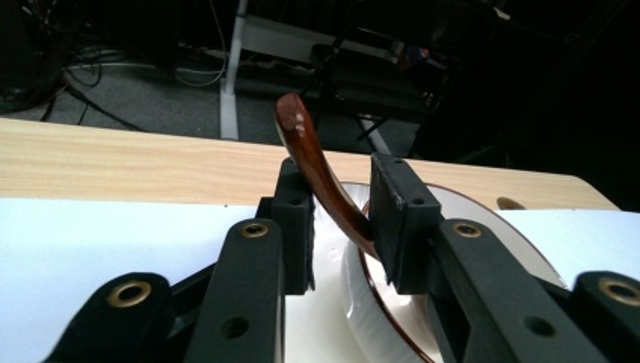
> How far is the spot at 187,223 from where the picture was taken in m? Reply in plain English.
Roughly 0.210 meters from the viewpoint.
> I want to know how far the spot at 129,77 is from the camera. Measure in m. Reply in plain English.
1.418 meters.
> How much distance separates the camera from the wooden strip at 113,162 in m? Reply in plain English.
It's about 0.255 meters away.
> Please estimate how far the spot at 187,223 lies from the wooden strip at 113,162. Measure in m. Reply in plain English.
About 0.098 meters apart.
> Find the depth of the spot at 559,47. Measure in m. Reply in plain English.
Roughly 1.077 meters.
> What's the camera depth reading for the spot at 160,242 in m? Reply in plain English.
Maybe 0.194 meters.
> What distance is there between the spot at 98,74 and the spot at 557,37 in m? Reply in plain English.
roughly 1.746 meters
